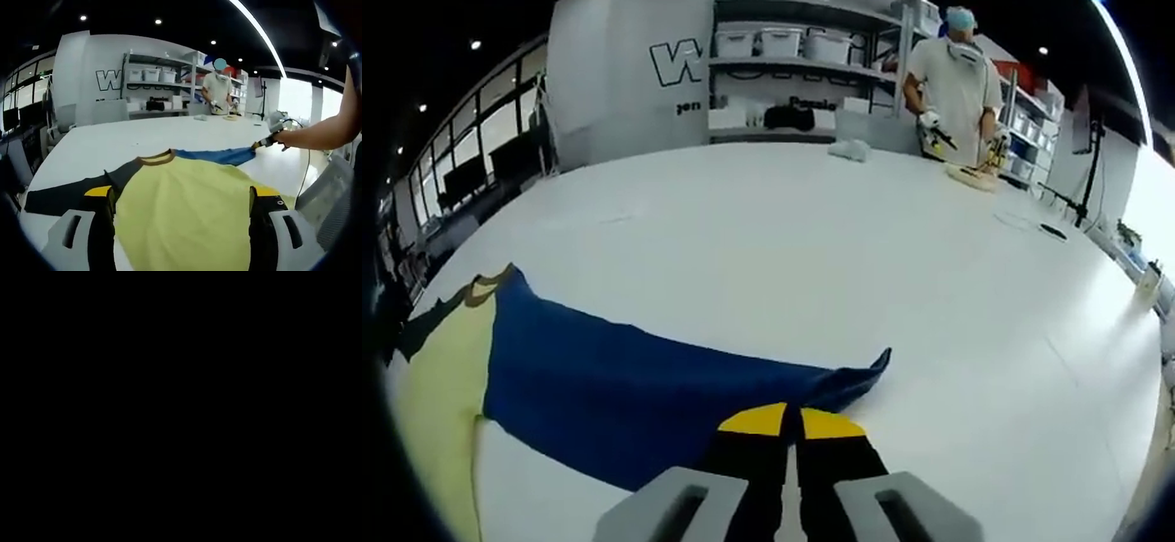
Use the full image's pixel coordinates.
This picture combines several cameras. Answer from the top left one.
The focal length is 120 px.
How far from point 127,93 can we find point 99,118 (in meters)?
1.473

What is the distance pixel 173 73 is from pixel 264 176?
2.407 meters

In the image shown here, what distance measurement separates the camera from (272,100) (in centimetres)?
425.0

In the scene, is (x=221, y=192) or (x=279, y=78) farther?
(x=279, y=78)

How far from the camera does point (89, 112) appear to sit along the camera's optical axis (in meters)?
1.886

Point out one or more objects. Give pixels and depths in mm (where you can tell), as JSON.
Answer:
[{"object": "brown collar", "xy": [157, 158], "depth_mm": 392}, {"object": "garment", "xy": [181, 209], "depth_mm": 204}, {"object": "dark sleeve", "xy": [67, 195]}, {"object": "blue sleeve", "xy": [217, 155], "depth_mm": 435}, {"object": "broad white table", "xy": [170, 132], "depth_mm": 701}]

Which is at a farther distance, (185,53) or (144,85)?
(185,53)

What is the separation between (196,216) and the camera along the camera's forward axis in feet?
0.616

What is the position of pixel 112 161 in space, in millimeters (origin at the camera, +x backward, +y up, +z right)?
(-348, -88, -241)

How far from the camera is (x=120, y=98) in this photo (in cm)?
221.0

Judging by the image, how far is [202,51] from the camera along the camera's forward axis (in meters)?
3.081

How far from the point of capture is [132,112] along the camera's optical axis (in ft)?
6.304

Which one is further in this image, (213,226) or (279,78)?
(279,78)

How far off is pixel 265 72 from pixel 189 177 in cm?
639.2

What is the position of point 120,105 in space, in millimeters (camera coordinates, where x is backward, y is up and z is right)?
(-1243, 352, -731)

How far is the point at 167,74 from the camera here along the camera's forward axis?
2.137 meters

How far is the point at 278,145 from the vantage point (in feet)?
1.892

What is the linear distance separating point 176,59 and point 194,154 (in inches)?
94.57
